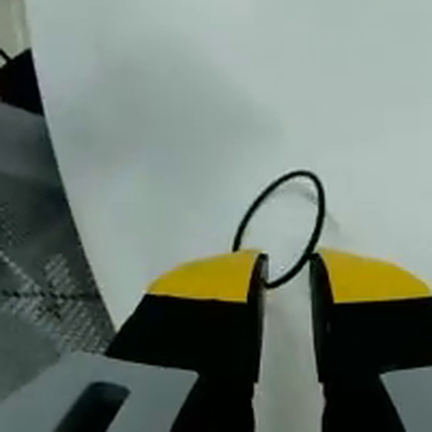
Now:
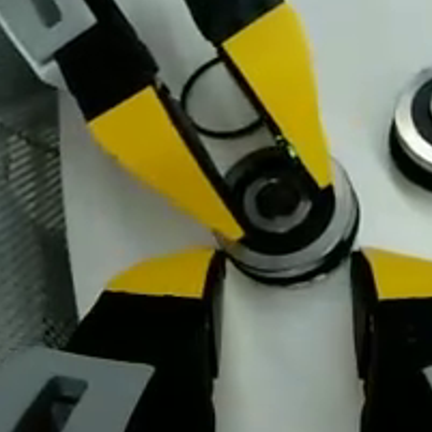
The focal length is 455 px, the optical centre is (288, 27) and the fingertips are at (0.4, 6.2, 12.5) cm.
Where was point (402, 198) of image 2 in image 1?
out of view
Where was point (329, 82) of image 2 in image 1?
[405, 193]
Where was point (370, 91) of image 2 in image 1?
out of view
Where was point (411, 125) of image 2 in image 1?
out of view
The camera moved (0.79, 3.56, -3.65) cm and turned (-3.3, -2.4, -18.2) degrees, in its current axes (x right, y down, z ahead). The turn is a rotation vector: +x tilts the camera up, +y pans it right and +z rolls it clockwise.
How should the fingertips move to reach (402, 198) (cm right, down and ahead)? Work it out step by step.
Same point in image 1: out of view, so can't triangulate
Estimated depth ≈ 13.2 cm
Right of the camera ≈ 3.6 cm
Down from the camera ≈ 5.4 cm
Offset = (right, down, depth) - fingertips = (3.6, 5.4, 13.2) - (0.4, 6.2, 12.5) = (3.2, -0.8, 0.7) cm
Between the fingers? maybe
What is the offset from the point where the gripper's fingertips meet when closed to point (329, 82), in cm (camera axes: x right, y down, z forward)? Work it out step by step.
Same point in image 1: (405, 193)
Lens distortion: too large to triangulate
Estimated depth ≈ 17.3 cm
Right of the camera = (x - centre x) · depth / focal length = (329 - 288) · 17.3 / 455 = 1.6 cm
Down from the camera = (y - centre y) · depth / focal length = (82 - 27) · 17.3 / 455 = 2.1 cm
Offset = (right, down, depth) - fingertips = (1.6, 2.1, 17.3) - (0.4, 6.2, 12.5) = (1.2, -4.1, 4.8) cm
Between the fingers? no
